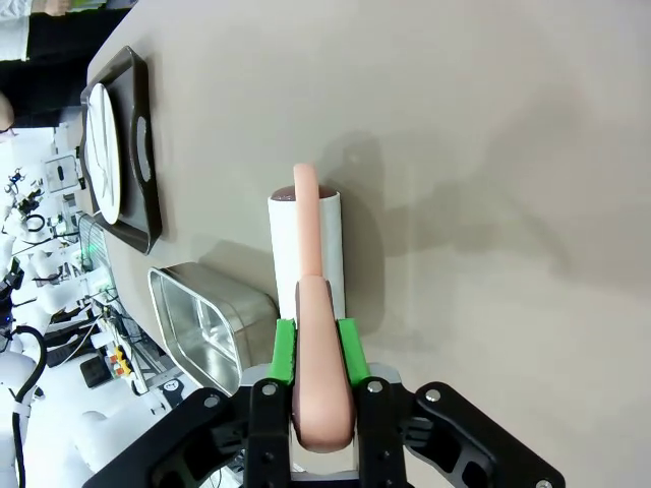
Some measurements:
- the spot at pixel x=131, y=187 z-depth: 0.519m.
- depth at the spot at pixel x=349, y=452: 0.308m.
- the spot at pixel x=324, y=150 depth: 0.232m.
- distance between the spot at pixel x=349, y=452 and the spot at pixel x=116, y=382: 4.194m.
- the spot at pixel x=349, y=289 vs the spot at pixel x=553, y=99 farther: The spot at pixel x=349, y=289.
